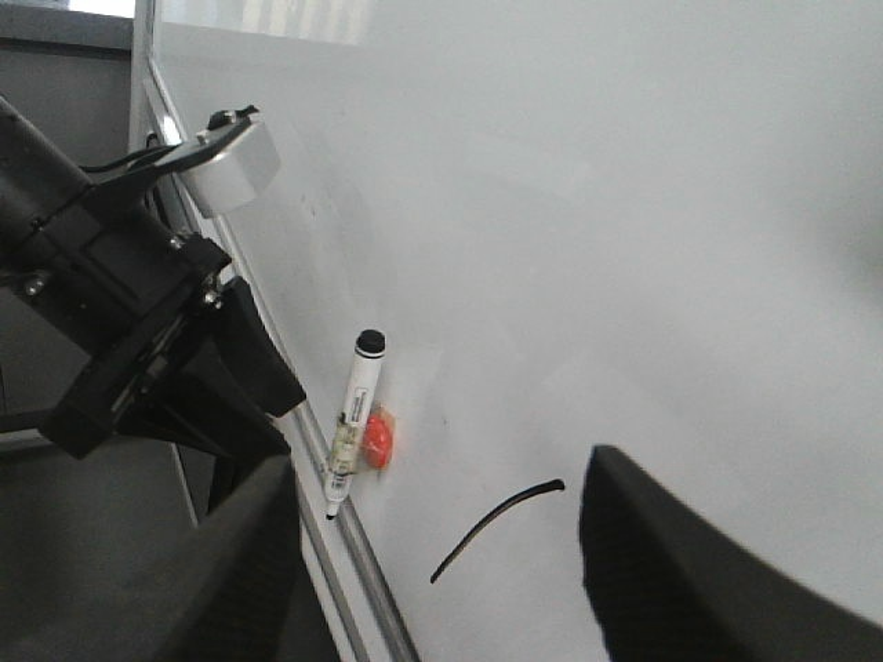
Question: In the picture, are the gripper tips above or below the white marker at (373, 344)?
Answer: below

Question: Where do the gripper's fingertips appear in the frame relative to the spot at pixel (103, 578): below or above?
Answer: above

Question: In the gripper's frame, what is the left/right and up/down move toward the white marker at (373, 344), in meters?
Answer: left by 0.034 / down by 0.057

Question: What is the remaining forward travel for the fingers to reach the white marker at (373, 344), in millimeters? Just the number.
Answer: 205

